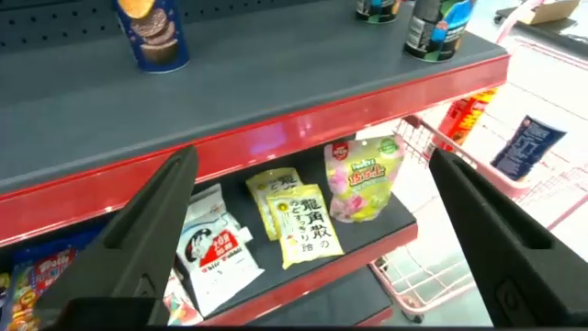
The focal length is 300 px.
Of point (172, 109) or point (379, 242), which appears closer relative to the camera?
point (172, 109)

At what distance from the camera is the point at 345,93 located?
324mm

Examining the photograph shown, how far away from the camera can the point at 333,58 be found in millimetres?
384

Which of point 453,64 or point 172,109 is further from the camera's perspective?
point 453,64

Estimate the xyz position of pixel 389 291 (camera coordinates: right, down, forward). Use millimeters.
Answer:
(315, 397, 989)

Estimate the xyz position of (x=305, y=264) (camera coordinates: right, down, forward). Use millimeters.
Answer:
(26, 195, 632)

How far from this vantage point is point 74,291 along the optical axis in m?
0.066

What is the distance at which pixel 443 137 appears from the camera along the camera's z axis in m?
0.607

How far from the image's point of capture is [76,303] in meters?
0.063

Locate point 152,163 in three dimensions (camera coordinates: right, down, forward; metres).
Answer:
(-0.126, -0.007, 0.270)

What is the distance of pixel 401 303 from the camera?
3.138ft

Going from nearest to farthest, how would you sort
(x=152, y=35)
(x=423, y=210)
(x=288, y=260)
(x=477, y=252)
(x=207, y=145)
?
(x=477, y=252) → (x=207, y=145) → (x=152, y=35) → (x=288, y=260) → (x=423, y=210)

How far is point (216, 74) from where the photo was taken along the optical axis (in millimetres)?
365

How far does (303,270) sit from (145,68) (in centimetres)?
46.5

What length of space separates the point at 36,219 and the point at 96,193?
0.048m

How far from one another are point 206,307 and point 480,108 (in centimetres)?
66.9

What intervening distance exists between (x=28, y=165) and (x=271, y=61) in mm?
272

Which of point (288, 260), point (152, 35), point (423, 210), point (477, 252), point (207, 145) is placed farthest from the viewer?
point (423, 210)

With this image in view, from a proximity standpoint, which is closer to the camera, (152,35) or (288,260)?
(152,35)

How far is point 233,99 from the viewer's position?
319 millimetres

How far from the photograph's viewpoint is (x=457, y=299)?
109.3 centimetres

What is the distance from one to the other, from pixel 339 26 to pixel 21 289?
2.401 ft

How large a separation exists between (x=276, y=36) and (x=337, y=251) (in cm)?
43.8
